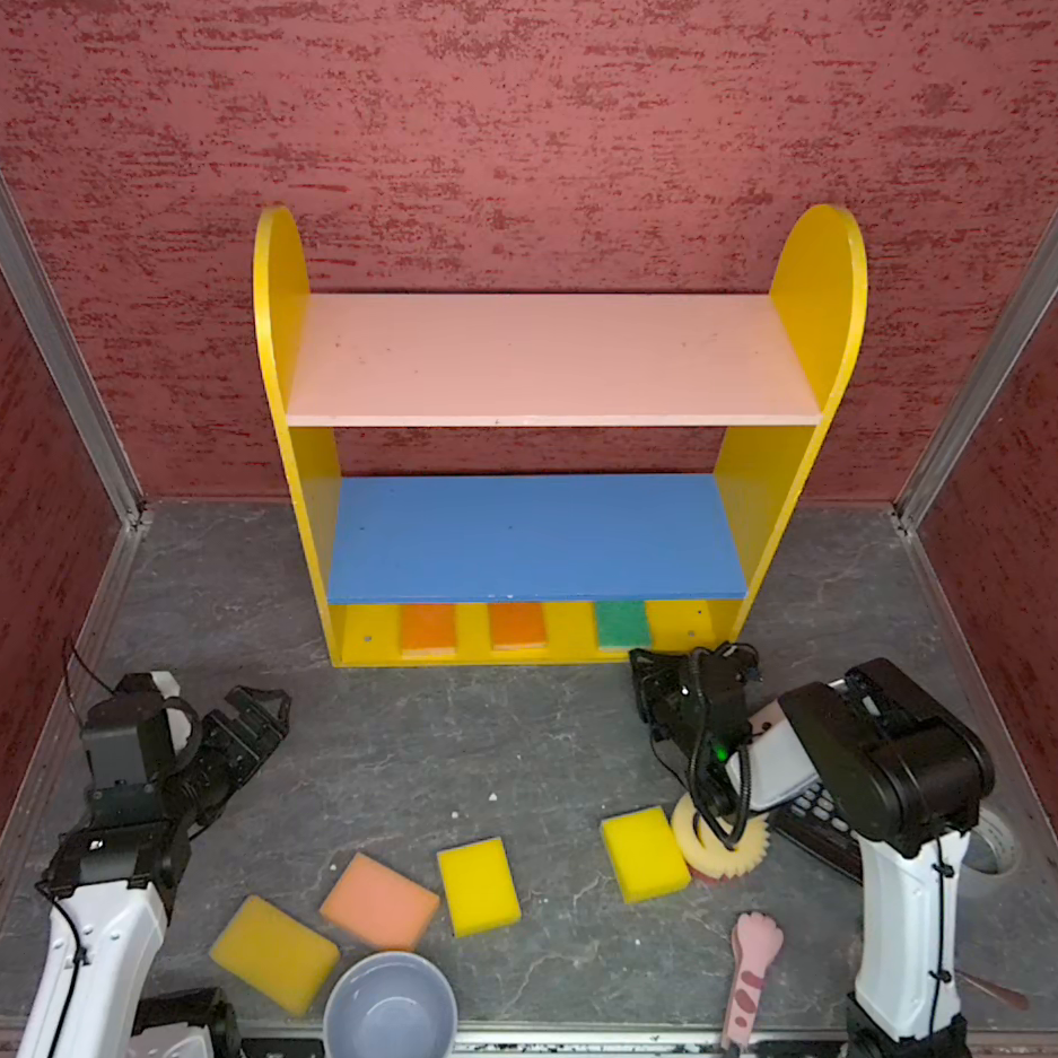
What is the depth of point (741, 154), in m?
0.872
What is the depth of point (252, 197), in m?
0.909
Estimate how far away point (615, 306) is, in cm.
86.2
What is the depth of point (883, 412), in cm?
115.1
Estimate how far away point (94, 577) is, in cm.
119.2
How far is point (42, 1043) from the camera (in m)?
0.459
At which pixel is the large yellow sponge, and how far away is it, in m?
(264, 945), 0.823 m
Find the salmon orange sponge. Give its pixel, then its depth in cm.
(374, 905), 84.2 cm
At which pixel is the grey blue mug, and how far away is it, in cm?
(390, 1024), 78.3 cm
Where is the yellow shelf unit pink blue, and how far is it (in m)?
(413, 573), 0.919 m
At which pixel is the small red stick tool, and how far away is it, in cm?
(1016, 997), 81.1 cm
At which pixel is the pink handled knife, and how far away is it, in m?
(755, 938), 0.820 m
